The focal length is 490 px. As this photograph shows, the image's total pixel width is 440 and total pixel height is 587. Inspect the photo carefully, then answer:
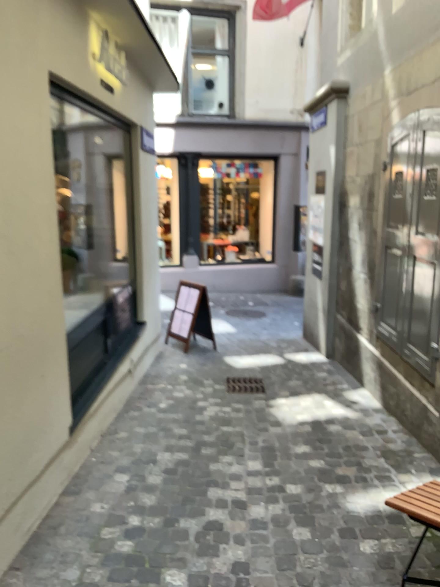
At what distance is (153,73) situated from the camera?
454 centimetres

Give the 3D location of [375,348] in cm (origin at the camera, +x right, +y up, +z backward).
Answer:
(128, -47, -407)

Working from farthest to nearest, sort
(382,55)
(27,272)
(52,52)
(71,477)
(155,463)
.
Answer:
(382,55) > (155,463) > (71,477) > (52,52) > (27,272)

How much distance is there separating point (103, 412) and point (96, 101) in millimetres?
2154

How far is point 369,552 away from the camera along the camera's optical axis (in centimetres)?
220

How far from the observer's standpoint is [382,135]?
395cm

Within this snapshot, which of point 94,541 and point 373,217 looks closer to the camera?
point 94,541

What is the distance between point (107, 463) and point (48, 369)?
900 millimetres

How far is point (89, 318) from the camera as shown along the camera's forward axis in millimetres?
3682

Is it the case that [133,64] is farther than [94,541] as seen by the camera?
Yes

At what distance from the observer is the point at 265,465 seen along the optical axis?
3068 mm

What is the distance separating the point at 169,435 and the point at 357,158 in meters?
3.05

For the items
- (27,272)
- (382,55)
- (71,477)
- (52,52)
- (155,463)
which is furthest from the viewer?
(382,55)

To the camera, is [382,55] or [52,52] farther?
[382,55]

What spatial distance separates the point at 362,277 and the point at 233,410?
1.67 meters

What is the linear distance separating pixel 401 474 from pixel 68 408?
193cm

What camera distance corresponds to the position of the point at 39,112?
90.4 inches

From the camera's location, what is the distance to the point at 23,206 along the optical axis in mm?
2178

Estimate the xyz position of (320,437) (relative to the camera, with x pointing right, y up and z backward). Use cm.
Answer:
(70, -102, -344)

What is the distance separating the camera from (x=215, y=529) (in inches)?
94.3

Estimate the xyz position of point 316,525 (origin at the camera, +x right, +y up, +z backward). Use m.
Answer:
(0.47, -1.14, -2.42)

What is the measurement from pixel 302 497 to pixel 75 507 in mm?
1200

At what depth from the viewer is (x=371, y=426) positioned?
3.59m
